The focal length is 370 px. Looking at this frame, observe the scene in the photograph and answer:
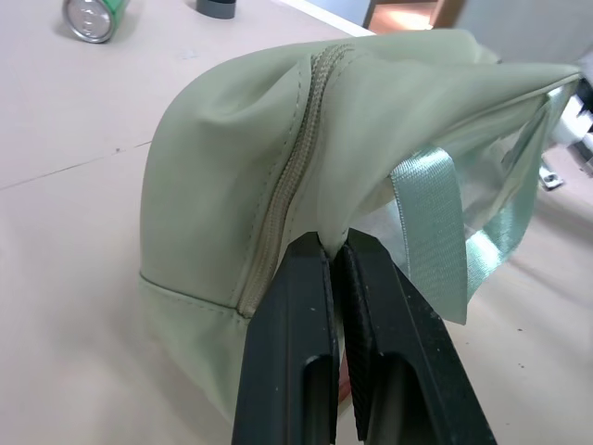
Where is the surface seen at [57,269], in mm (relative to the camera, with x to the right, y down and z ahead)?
(-135, 26, 204)

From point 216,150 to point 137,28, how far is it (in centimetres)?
46.4

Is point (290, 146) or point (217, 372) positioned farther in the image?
point (217, 372)

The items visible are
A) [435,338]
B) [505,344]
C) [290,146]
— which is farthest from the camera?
[505,344]

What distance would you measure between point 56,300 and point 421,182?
0.630 feet

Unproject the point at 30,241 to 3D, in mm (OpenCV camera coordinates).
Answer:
(-157, 11, 212)

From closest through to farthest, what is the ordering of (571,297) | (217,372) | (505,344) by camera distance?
(217,372)
(505,344)
(571,297)

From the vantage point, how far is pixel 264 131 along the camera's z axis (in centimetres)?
10.3

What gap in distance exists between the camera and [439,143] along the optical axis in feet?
0.34

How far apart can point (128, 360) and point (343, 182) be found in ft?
0.49

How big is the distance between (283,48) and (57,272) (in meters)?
0.18

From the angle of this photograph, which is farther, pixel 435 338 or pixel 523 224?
pixel 523 224

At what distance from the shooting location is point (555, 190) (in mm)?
433

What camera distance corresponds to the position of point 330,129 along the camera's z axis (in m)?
0.10

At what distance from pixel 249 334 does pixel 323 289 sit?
1.6cm

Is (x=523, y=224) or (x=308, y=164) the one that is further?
(x=523, y=224)

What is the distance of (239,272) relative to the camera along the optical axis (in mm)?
120

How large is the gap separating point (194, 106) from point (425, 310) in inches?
3.37

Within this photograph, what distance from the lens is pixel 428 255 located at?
11.2cm

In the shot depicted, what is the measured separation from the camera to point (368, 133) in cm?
9.0

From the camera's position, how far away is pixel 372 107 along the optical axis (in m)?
0.09

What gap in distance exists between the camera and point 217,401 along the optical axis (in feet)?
0.46

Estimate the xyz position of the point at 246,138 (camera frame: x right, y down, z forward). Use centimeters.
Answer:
(-1.5, -2.4, 10.6)
